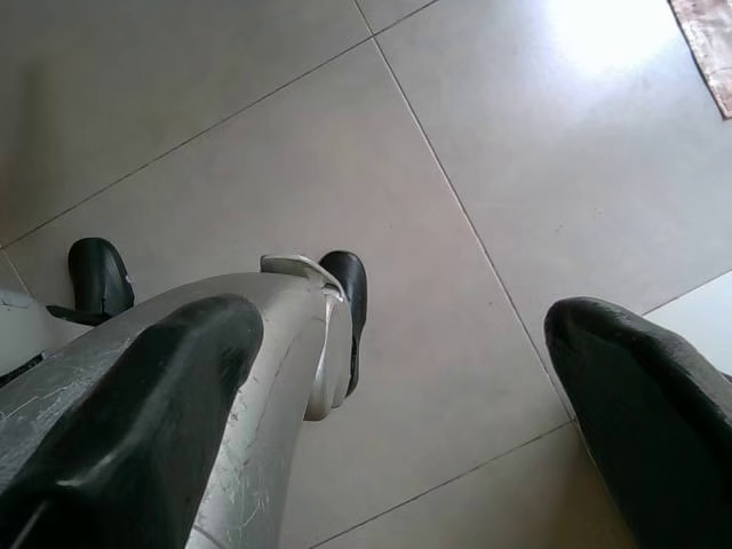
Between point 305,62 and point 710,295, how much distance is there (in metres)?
0.622

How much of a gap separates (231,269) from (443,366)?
322 millimetres

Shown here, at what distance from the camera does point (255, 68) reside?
2.020ft

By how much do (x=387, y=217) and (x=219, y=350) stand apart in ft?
1.826

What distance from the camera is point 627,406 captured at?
7.4 cm

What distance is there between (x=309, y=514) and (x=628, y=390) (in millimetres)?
689

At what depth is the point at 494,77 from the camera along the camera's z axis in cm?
61.1

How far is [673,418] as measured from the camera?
6.4 cm

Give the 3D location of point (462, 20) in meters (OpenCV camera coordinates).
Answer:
(0.127, -0.330, 0.606)

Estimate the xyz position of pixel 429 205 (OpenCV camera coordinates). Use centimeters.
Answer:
(8.6, -8.9, 62.6)

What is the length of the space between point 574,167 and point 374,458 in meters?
0.486

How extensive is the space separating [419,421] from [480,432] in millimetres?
89

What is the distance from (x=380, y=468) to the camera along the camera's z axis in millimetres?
658

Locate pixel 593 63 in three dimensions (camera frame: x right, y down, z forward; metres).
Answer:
(0.299, -0.274, 0.607)

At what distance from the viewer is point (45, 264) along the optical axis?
645 millimetres

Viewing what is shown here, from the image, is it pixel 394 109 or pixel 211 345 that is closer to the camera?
pixel 211 345

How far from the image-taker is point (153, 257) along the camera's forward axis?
64.0 centimetres

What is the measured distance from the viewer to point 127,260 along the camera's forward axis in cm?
64.1

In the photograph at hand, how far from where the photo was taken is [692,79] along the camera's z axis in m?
0.607

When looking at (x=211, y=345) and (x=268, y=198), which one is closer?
(x=211, y=345)
